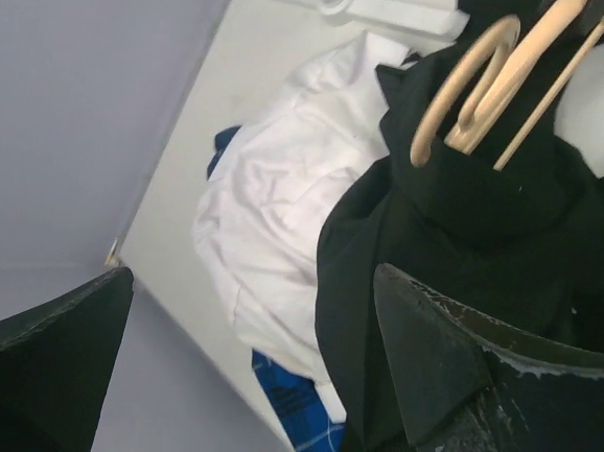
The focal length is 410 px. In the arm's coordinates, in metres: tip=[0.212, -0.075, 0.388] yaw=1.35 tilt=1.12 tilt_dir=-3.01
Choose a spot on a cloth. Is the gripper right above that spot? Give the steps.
Cloth: pixel (286, 167)
Spot straight below the gripper: (458, 275)
Error right in the picture ≈ -0.175 m
Error up in the picture ≈ 0.133 m
Picture right, in the arm's axes = (cos(yaw), sin(yaw)) = (cos(1.35), sin(1.35)) = (0.219, 0.976)
Picture up, in the arm's axes = (-sin(yaw), cos(yaw)) = (-0.976, 0.219)
Move = error right · picture right + error up · picture up = -0.175 · (0.219, 0.976) + 0.133 · (-0.976, 0.219) = (-0.168, -0.142) m
Target = tip + move = (0.212, -0.075) + (-0.168, -0.142) = (0.044, -0.217) m
Length of the move = √((-0.168)² + (-0.142)²) = 0.220 m
Lined up (within 0.02 m)? 0.220 ≥ 0.02, so no
